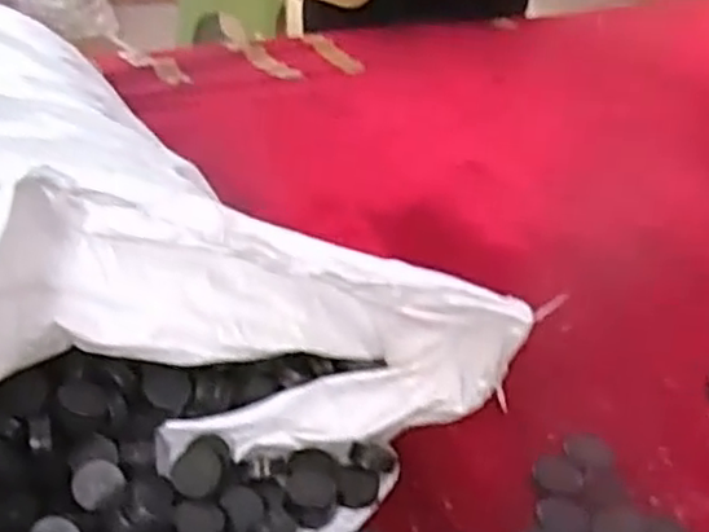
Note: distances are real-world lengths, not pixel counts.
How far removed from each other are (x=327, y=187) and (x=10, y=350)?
46.9cm

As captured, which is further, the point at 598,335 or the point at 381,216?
the point at 381,216

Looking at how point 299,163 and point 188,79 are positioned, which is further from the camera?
point 188,79

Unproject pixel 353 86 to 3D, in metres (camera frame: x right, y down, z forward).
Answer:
(-0.006, -0.234, 1.187)

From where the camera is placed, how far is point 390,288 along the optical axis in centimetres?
53.3

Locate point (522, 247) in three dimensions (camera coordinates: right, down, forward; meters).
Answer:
(0.164, -0.015, 0.904)

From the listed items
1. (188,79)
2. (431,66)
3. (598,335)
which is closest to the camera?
(598,335)

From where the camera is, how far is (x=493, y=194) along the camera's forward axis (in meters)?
0.98

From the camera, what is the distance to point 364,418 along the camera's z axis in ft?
1.87

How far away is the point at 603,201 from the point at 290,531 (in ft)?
2.02

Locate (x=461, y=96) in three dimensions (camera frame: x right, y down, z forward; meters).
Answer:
(0.137, -0.222, 1.217)

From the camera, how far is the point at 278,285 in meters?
0.58

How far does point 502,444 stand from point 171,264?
10.92 inches

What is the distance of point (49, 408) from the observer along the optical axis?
51.6 centimetres

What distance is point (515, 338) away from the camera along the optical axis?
0.56 m

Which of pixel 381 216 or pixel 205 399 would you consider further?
pixel 381 216

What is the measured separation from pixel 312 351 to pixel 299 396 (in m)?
0.04

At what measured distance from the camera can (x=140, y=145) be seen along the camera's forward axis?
2.176ft

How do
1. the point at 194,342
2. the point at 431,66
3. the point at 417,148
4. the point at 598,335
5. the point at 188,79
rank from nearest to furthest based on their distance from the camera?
the point at 194,342 → the point at 598,335 → the point at 417,148 → the point at 188,79 → the point at 431,66

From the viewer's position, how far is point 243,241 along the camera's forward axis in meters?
0.51

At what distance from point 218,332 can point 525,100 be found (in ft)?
2.58

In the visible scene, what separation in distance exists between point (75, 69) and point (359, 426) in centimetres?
44.0

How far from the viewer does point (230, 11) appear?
2.85 metres
